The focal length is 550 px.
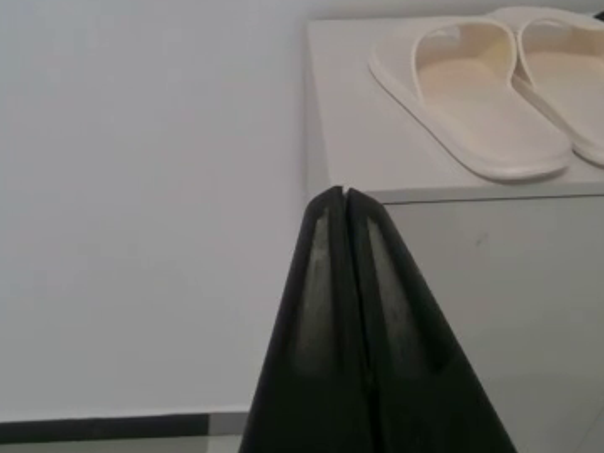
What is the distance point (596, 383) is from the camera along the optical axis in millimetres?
406

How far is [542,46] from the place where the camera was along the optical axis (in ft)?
1.155

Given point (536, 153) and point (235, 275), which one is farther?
point (235, 275)

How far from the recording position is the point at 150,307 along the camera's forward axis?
0.673 meters

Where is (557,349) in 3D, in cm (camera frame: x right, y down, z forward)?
(17.3, 8.4, 37.4)

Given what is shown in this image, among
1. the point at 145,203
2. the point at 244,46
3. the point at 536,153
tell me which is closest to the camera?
the point at 536,153

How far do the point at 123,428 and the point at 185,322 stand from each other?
10.27 inches

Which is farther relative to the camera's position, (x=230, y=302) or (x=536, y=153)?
(x=230, y=302)

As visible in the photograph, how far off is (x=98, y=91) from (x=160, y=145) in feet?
0.241

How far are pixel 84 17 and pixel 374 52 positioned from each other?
248 mm

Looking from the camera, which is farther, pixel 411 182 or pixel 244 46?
pixel 244 46

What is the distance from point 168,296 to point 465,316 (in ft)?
1.366

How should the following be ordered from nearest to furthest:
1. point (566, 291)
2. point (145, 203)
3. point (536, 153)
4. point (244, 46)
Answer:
point (536, 153), point (566, 291), point (244, 46), point (145, 203)

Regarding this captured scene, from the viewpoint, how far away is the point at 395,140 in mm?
310

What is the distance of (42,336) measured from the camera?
692 millimetres

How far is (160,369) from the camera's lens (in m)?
0.754

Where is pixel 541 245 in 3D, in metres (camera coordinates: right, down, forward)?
(0.132, 0.011, 0.307)

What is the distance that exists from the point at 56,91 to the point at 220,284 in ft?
0.916

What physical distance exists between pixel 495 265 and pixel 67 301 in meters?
0.524

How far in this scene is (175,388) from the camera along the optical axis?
0.783 m

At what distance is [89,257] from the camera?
615 mm

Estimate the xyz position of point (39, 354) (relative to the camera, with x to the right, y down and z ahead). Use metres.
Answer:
(-0.346, 0.169, 0.716)

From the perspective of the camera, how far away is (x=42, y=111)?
0.502 meters
